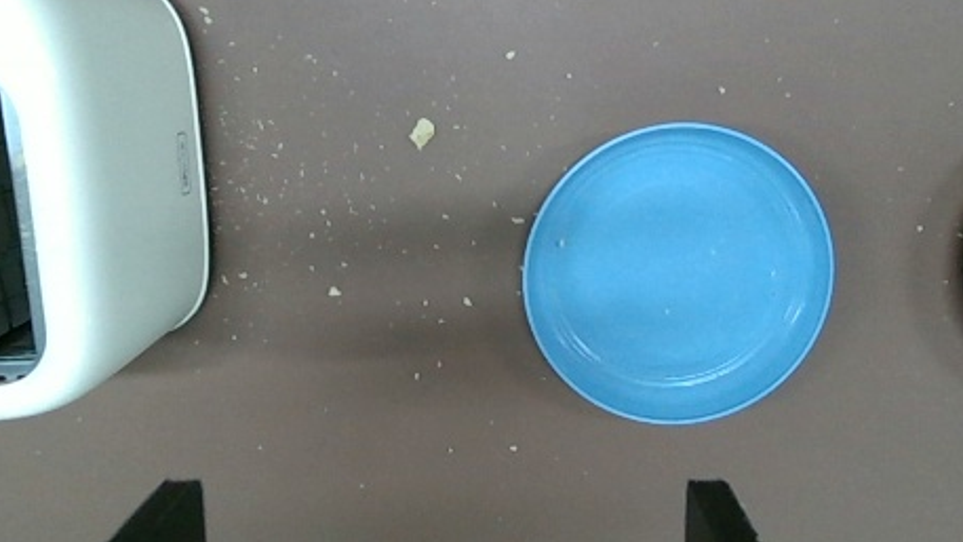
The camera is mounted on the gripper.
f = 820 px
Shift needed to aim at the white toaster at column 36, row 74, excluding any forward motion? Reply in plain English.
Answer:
19.8 centimetres left and 9.5 centimetres up in the gripper's own frame.
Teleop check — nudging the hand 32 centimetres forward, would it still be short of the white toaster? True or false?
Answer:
false
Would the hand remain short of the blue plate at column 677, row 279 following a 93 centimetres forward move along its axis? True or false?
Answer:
false
